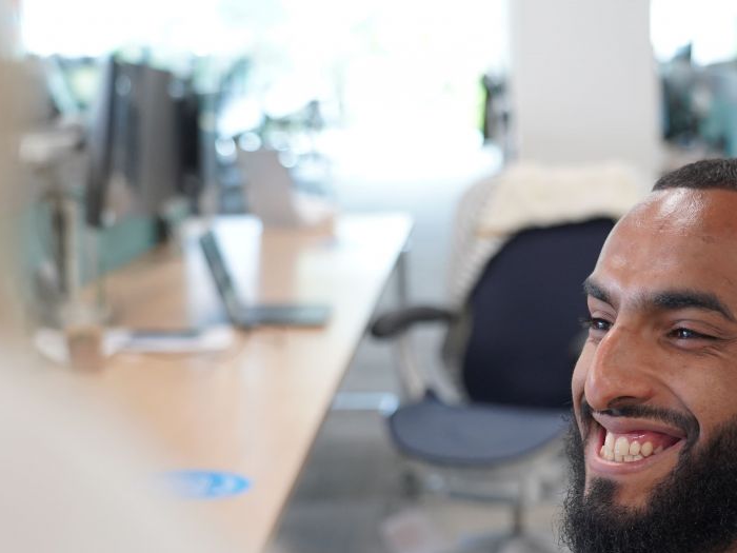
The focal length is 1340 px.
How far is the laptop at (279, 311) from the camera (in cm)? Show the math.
Opposite edges: (198, 237), (328, 321)
Actual size ≈ 36.1 cm
Size in pixels = √((328 - 198)² + (321 - 237)²) = 155 px
Depth = focal length × actual size / size in pixels = 1340 × 36.1 / 155 = 312.1 cm
